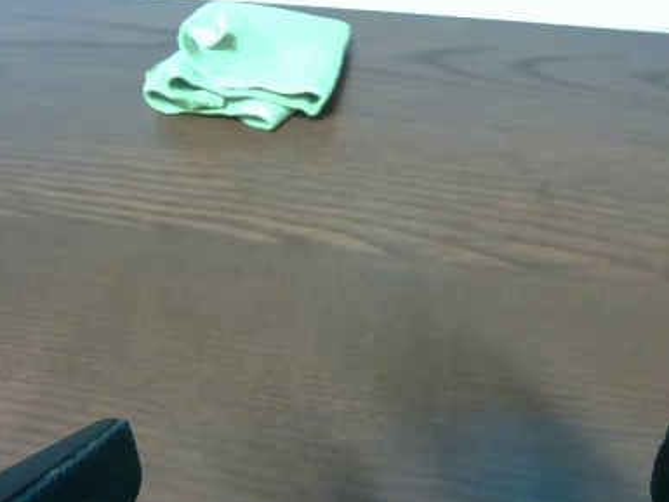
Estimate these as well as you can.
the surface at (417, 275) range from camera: 31 cm.
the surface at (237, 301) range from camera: 30 cm.
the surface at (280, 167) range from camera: 39 cm.
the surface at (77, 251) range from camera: 34 cm.
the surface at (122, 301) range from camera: 31 cm.
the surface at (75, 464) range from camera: 8 cm.
